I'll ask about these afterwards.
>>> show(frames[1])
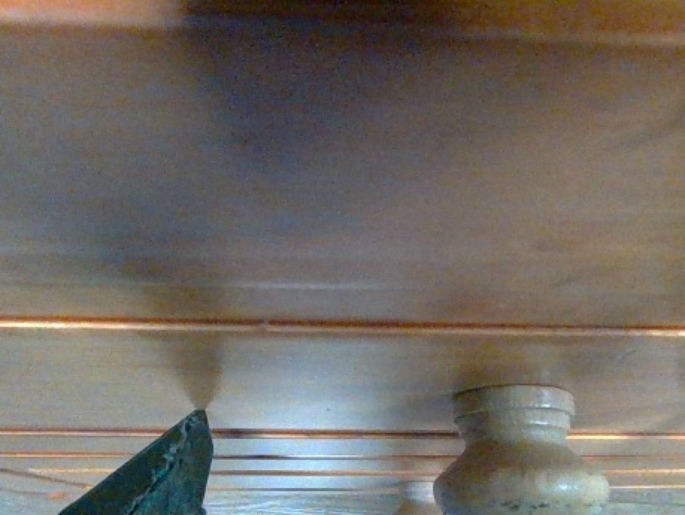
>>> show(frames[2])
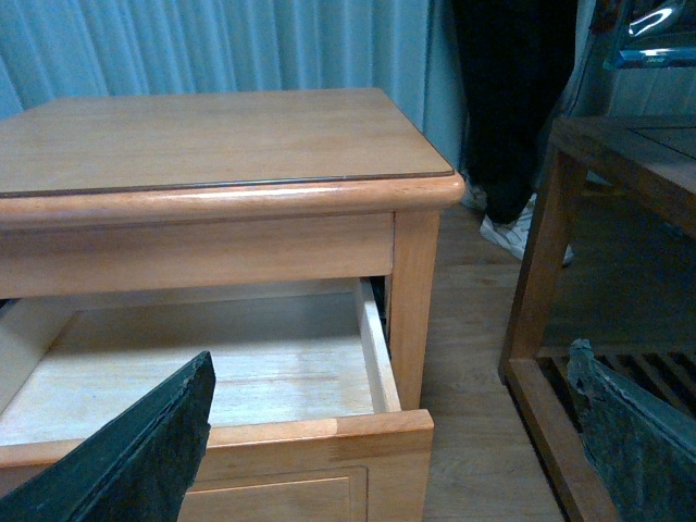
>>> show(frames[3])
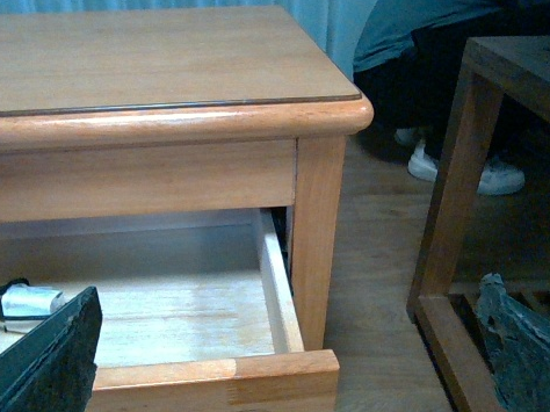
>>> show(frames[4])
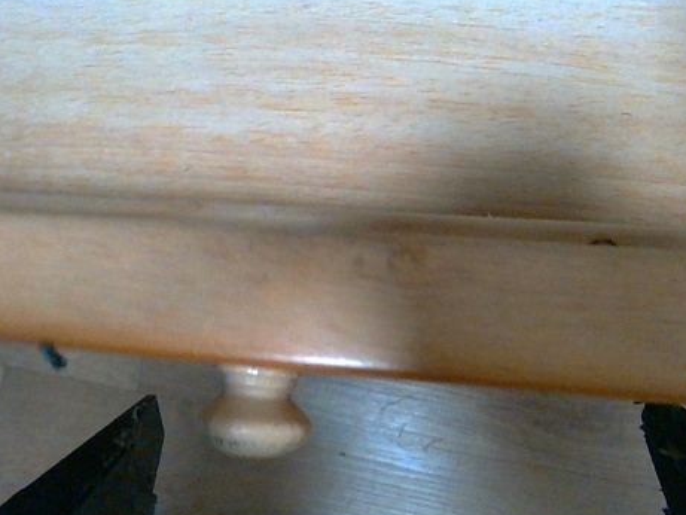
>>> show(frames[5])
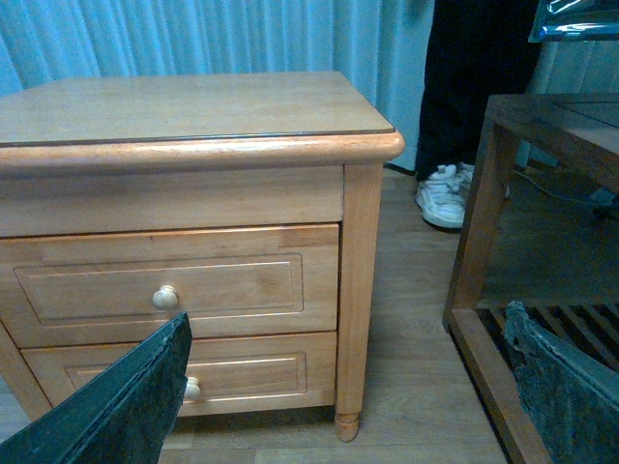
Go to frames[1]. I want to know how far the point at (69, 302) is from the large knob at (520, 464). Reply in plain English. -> I'd say 0.060 m.
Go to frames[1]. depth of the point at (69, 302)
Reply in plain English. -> 0.066 m.
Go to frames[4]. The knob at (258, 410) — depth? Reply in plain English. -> Approximately 0.112 m.
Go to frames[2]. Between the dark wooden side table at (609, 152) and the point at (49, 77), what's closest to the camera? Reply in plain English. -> The dark wooden side table at (609, 152) is nearer the lens.
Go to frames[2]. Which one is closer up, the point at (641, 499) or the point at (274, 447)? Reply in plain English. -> The point at (641, 499) sits closer.
